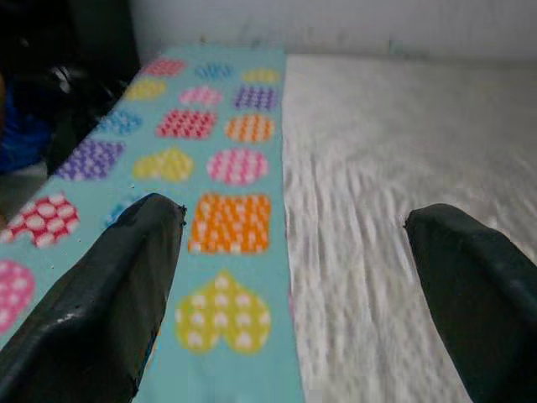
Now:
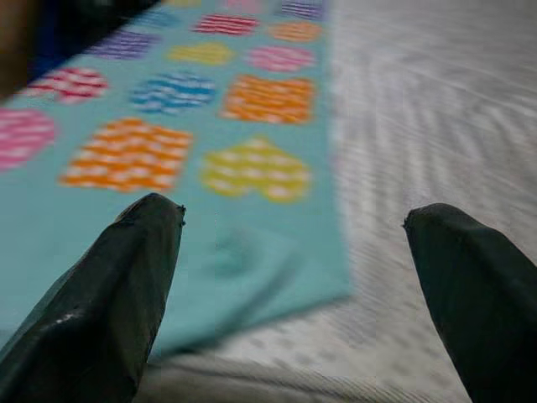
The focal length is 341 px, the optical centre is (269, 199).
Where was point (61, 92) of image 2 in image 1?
[34, 233]
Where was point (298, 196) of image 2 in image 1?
[261, 343]
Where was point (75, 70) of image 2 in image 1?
[43, 200]
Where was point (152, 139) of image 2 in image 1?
hidden
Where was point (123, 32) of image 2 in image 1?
[88, 141]
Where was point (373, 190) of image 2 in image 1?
[326, 325]
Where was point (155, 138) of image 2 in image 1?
hidden
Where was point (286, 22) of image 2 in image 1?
[242, 115]
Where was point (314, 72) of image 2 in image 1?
[269, 182]
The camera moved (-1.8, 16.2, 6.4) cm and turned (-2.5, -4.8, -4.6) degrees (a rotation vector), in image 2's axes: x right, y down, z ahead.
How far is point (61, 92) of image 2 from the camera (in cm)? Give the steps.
In image 1: (34, 233)
Lens distortion: small
With the camera's turn undone = (34, 233) rotated by (2.5, 4.8, 4.6) degrees = (73, 200)
Disparity in y = 200 - 92 = 108 px
Pixels from centre = 200 - 199 = 1 px
Depth = (focal length * move down - pixels from centre * move ahead) / disparity = (341 * 16.2 - 1 * 6.4) / 108 = (5524.2 - 6.4) / 108 = 5517.8 / 108 = 51.1 cm
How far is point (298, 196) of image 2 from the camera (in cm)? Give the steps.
In image 1: (261, 343)
Lens distortion: small
With the camera's turn undone = (261, 343) rotated by (2.5, 4.8, 4.6) degrees = (279, 326)
Disparity in y = 326 - 196 = 130 px
Pixels from centre = 326 - 199 = 127 px
Depth = (focal length * move down - pixels from centre * move ahead) / disparity = (341 * 16.2 - 127 * 6.4) / 130 = (5524.2 - 812.8) / 130 = 4711.4 / 130 = 36.2 cm
